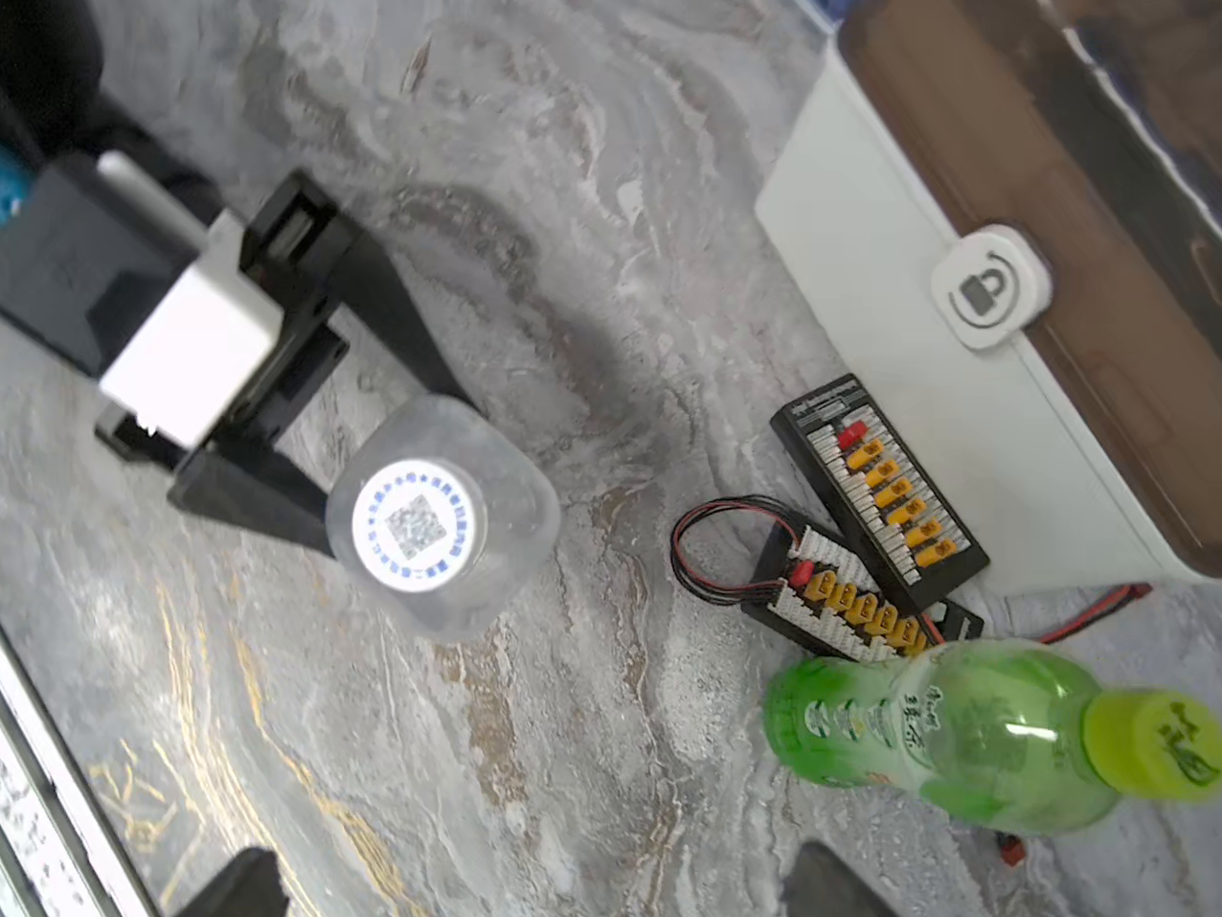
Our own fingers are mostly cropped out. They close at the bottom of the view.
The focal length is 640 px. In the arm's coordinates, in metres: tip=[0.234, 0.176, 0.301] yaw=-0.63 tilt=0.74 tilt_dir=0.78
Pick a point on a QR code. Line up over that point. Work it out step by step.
QR code: at (418, 524)
Where the gripper would land: (468, 755)
Error right in the picture: about -0.023 m
Error up in the picture: about 0.062 m
Picture right, in the arm's axes = (cos(yaw), sin(yaw)) = (cos(-0.63), sin(-0.63)) = (0.808, -0.589)
Picture up, in the arm's axes = (-sin(yaw), cos(yaw)) = (0.589, 0.808)
Move = error right * picture right + error up * picture up = -0.023 * (0.808, -0.589) + 0.062 * (0.589, 0.808) = (0.018, 0.064) m
New position = tip + move = (0.234, 0.176) + (0.018, 0.064) = (0.252, 0.240) m
Distance to move = sqrt(0.018^2 + 0.064^2) = 0.066 m
Lined up before moving (within 0.02 m)? 0.066 >= 0.02, so no
